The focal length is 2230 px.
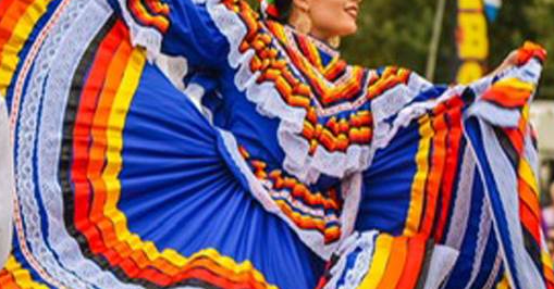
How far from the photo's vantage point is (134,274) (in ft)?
20.5

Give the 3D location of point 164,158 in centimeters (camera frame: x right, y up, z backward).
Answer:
(-33, -4, -656)

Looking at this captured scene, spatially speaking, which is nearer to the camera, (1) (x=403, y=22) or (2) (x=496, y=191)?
(2) (x=496, y=191)

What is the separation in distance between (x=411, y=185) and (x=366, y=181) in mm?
168

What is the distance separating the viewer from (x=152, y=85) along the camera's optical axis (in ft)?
21.9

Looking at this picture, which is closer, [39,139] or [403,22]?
[39,139]

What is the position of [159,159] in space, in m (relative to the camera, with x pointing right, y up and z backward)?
(-0.35, -0.04, -6.56)

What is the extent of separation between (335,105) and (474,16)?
2472 cm

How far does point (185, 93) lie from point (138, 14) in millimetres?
277

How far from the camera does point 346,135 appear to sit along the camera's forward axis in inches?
254

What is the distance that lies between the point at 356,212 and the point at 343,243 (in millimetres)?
157

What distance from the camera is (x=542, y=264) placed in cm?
609

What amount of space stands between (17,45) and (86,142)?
359 millimetres

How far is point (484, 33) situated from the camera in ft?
103

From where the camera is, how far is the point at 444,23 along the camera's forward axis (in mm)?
39981

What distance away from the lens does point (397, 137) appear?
6.42 metres

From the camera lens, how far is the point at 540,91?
39489mm

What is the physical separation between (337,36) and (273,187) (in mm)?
679

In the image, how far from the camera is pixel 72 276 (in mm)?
6245

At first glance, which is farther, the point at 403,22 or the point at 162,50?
the point at 403,22

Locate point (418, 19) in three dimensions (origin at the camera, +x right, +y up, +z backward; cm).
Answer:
(257, 228, -4087)
